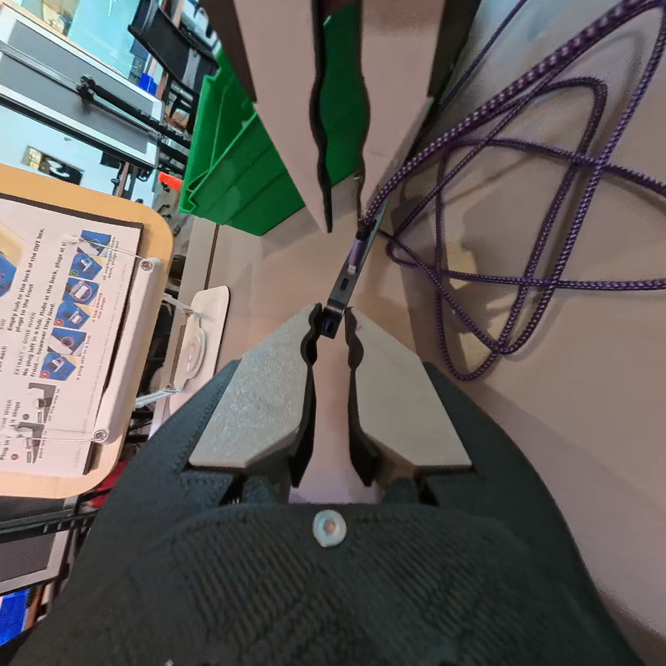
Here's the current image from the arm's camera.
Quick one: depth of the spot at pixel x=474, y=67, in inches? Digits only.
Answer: 7.9
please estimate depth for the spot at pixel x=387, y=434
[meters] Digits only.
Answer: 0.071
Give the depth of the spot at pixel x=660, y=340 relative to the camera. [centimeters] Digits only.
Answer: 11.5
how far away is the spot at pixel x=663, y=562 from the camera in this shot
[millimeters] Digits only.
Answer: 104
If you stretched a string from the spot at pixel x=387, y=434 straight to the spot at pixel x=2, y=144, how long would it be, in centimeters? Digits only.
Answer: 802.3
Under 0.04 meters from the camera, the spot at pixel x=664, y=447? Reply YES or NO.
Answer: NO.
